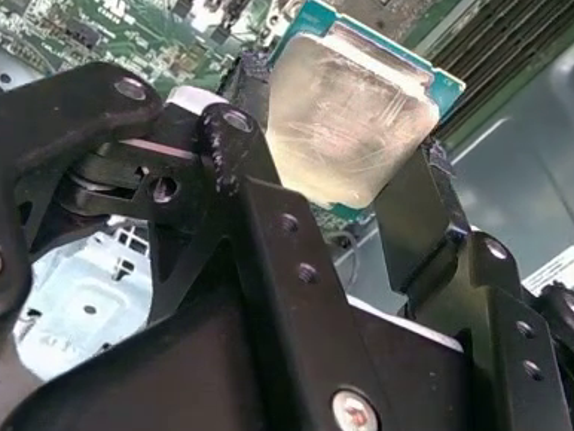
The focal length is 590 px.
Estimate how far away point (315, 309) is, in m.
0.074
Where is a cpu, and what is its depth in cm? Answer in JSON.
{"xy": [345, 116], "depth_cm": 14.4}
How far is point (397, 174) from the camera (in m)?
0.154
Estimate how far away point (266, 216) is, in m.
0.086
